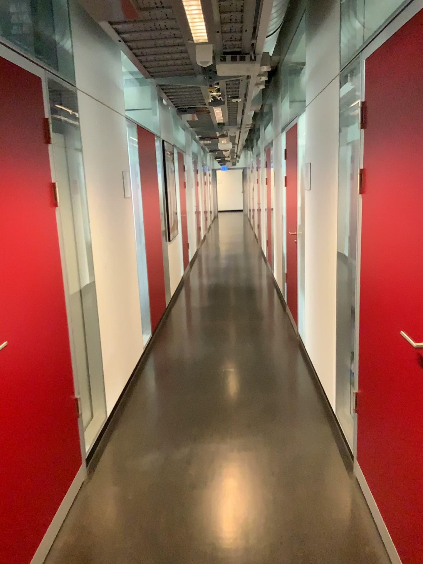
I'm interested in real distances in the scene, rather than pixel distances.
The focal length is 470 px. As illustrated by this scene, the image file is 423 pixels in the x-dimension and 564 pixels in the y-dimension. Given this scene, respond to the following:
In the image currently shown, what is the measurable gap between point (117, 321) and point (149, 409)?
2.26 feet

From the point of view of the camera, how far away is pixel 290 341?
4676 mm

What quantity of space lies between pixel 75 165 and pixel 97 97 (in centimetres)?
70

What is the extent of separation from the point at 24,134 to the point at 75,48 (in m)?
1.01

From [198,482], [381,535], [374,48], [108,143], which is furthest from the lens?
[108,143]

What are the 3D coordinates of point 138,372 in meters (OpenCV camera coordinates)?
(-0.62, 0.84, 4.09)

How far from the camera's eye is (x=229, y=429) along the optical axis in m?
3.08

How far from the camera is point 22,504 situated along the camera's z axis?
6.19ft

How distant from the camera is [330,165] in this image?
3.06 m

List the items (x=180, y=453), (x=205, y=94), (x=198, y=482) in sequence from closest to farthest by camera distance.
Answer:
(x=198, y=482) < (x=180, y=453) < (x=205, y=94)

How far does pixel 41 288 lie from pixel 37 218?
0.32 metres

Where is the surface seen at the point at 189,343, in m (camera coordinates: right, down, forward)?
(-0.22, 0.70, 4.85)

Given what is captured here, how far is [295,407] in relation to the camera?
3.35m

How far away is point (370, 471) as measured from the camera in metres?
2.16

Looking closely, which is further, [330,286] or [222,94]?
[222,94]

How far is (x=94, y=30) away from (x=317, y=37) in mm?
1426

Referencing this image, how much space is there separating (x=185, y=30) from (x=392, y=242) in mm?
1343

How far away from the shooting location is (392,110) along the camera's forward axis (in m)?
1.76

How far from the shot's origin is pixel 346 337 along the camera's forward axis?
2.63 m

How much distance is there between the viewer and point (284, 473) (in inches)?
102

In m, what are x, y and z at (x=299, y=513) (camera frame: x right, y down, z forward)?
(0.43, 1.15, 2.29)

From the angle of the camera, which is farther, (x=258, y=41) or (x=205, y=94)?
(x=205, y=94)

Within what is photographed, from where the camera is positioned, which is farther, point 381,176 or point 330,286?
point 330,286
